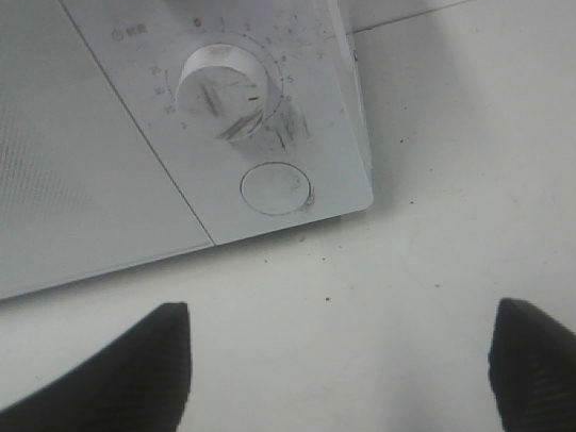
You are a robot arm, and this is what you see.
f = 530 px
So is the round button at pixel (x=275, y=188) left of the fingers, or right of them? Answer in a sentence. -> The side of the gripper that the round button at pixel (x=275, y=188) is on is the left.
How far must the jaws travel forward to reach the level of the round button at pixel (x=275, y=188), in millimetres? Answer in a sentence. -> The approach depth from the fingertips to the round button at pixel (x=275, y=188) is about 155 millimetres.
